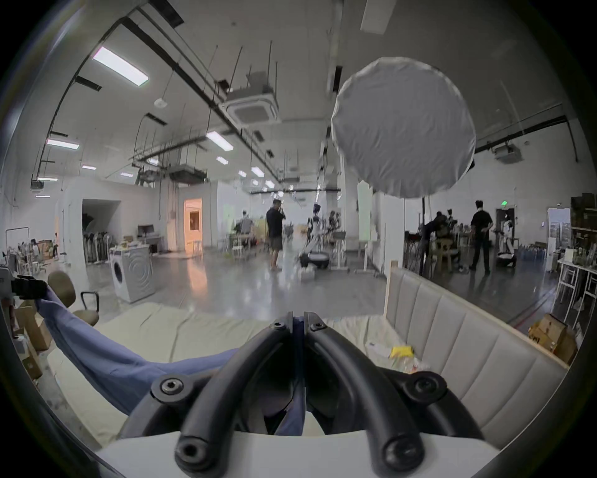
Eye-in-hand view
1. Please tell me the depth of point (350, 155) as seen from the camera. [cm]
101.5 centimetres
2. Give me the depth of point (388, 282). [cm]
103.2 centimetres
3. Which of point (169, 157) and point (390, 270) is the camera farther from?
Point (169, 157)
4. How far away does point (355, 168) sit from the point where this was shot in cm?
107.0 centimetres
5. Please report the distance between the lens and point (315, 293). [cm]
276.0 centimetres
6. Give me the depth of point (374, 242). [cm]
395.3 centimetres
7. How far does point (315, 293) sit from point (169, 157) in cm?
807.4 centimetres
